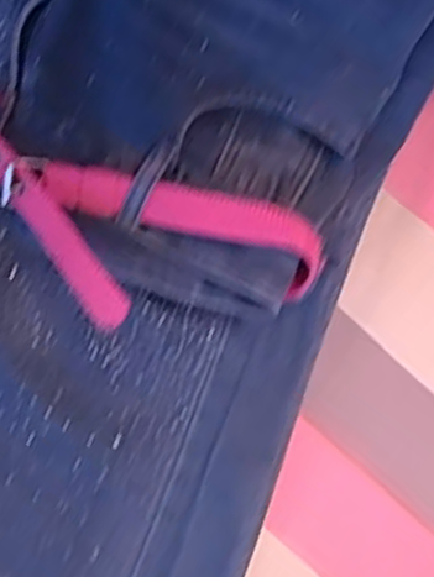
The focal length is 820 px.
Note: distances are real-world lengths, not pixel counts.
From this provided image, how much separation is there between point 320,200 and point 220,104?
8.5cm

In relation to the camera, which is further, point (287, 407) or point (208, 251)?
point (287, 407)

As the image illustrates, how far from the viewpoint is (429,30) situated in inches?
19.04

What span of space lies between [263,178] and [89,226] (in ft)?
0.365

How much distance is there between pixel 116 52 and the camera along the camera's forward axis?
49.6 centimetres

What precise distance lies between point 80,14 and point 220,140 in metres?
0.116

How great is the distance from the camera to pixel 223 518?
537 mm

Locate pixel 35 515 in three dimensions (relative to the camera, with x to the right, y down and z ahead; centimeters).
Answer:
(-11.5, 14.2, 52.4)

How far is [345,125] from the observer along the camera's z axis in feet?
1.654

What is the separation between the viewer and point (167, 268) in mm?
506

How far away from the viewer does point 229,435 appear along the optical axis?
1.800 ft

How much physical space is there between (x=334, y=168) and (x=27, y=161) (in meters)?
0.187

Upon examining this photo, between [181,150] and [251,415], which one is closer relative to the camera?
[181,150]

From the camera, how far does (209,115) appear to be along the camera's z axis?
0.507 meters

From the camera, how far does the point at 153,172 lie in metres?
0.492

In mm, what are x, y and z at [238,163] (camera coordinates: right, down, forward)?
(13, -78, 510)

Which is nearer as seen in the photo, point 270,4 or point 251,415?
point 270,4

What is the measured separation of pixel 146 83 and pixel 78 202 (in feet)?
0.281

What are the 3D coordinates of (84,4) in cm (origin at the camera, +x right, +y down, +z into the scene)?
(-8.0, -17.4, 48.5)

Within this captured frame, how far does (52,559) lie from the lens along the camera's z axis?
52.2 centimetres

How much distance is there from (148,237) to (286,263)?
0.083 meters
